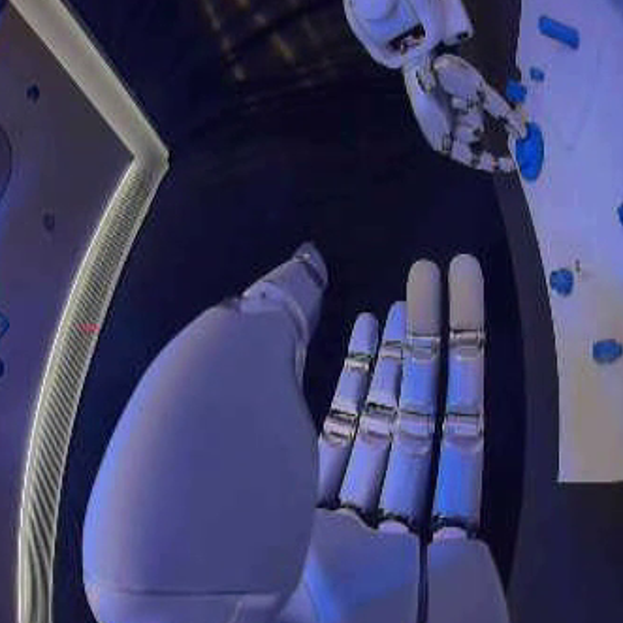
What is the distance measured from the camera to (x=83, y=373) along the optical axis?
2.925ft

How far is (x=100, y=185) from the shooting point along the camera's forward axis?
3.566 ft

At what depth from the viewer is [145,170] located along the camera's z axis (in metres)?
1.277

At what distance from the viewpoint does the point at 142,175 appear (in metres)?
1.257

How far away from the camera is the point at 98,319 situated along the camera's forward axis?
38.48 inches

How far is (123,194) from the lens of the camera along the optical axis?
1163 millimetres

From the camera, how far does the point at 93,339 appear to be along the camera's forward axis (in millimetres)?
948
